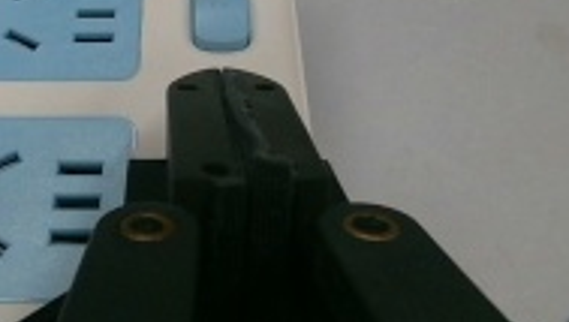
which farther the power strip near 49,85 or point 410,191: Point 410,191.
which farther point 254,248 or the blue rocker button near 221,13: The blue rocker button near 221,13.
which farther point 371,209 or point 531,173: Point 531,173.
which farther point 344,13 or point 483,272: Point 344,13.
